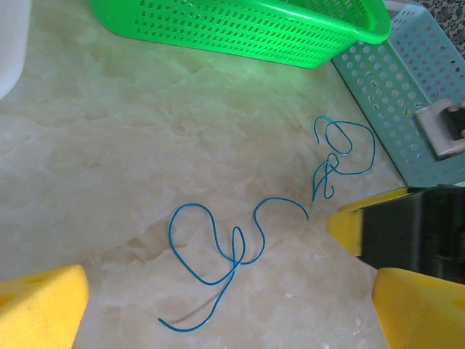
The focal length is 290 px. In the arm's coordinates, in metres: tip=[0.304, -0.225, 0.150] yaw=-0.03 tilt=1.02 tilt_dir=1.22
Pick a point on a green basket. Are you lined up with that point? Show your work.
Green basket: at (301, 33)
Spot straight below the gripper: (142, 305)
Gap right in the image ≈ 0.114 m
Gap up in the image ≈ 0.270 m
Image right, in the arm's axes = (cos(yaw), sin(yaw)) = (cos(-0.03), sin(-0.03)) = (1.000, -0.030)
Image up, in the arm's axes = (-sin(yaw), cos(yaw)) = (0.030, 1.000)
Move = gap right · image right + gap up · image up = 0.114 · (1.000, -0.030) + 0.270 · (0.030, 1.000) = (0.122, 0.267) m
Target = tip + move = (0.304, -0.225) + (0.122, 0.267) = (0.426, 0.042) m
Length of the move = √(0.122² + 0.267²) = 0.294 m
Lined up (within 0.02 m)? 0.294 ≥ 0.02, so no
